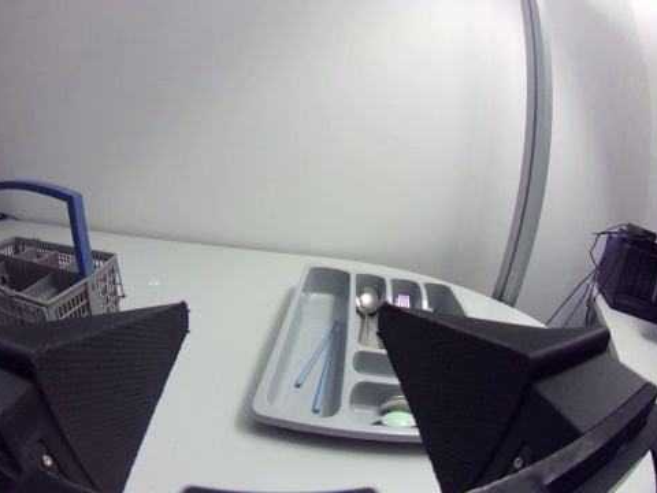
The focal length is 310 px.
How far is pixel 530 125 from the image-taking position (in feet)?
1.878

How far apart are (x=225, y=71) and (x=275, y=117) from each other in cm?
17.9

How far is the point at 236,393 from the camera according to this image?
308mm

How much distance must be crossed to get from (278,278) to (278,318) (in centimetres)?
15.9

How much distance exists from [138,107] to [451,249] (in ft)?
3.181

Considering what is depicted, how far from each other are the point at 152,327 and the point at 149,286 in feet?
1.677

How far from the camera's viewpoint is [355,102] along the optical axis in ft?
2.390

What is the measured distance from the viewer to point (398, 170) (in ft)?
2.616

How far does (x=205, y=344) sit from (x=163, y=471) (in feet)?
0.681

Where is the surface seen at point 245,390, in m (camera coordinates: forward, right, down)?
(0.316, -0.088, 0.164)

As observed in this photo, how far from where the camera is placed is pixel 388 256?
86.7 cm

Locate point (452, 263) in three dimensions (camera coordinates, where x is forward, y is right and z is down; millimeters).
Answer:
(902, 381, 55)

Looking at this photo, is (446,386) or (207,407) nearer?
(446,386)

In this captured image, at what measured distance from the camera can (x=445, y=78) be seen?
2.412 feet

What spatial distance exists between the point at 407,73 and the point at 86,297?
84.0 centimetres

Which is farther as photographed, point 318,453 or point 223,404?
point 223,404

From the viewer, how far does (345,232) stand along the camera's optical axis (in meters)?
0.828

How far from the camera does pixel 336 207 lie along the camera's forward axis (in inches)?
31.72

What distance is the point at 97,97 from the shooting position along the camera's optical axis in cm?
61.4

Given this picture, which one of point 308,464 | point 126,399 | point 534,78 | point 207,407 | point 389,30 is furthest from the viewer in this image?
point 389,30

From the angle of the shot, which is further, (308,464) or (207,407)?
(207,407)

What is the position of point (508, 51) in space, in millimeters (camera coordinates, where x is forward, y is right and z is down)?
(723, 600, -597)

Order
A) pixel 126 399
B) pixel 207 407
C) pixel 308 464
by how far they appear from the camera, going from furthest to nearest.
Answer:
1. pixel 207 407
2. pixel 308 464
3. pixel 126 399
